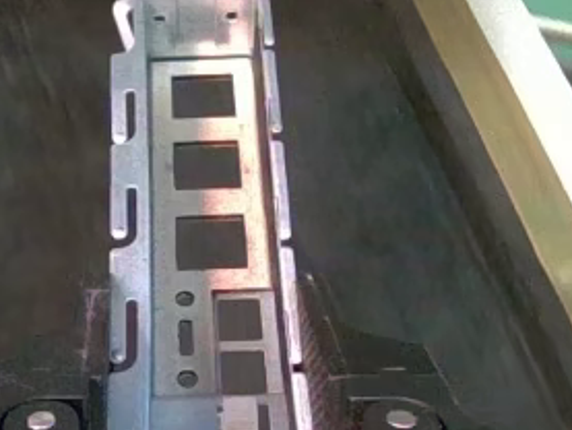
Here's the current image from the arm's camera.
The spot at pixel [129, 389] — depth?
about 14.9cm
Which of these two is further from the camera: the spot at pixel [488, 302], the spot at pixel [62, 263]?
the spot at pixel [488, 302]
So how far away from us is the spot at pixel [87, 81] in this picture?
about 25.5cm
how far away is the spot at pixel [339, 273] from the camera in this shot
about 28.8cm
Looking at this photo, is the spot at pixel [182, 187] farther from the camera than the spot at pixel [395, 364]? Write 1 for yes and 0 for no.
1
